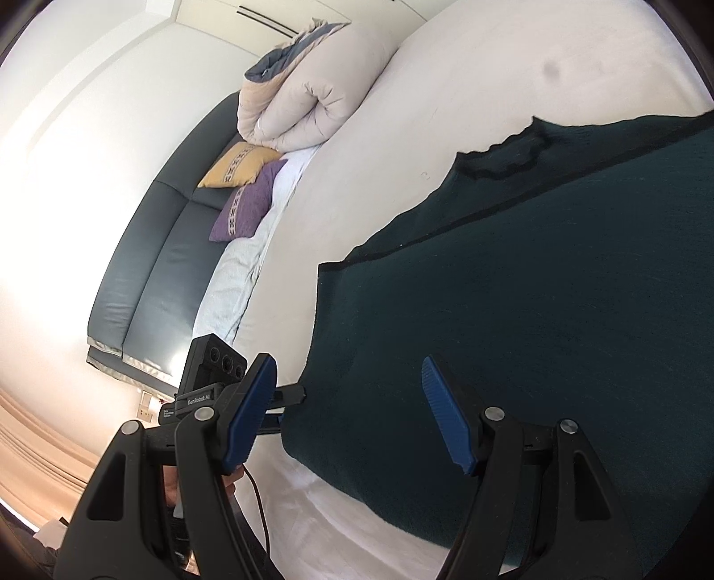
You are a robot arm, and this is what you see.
is pixel x=331, y=52 behind pixel x=189, y=214 depth-wise
No

Can you tell how far pixel x=177, y=245 is from the camera, in inches?
51.2 in

Estimate depth: pixel x=142, y=273. [inches]
48.0 in

How much is the distance from pixel x=142, y=273 to pixel x=189, y=214, in inches?
17.2 in

Please give distance of pixel x=290, y=156 from pixel x=331, y=52. [inches]
21.8 in

Could you estimate how far pixel x=225, y=271 is from the camera, in inches?
43.2 in

Compute the depth of pixel x=290, y=156 in camera coordinates. [inches]
47.2 in

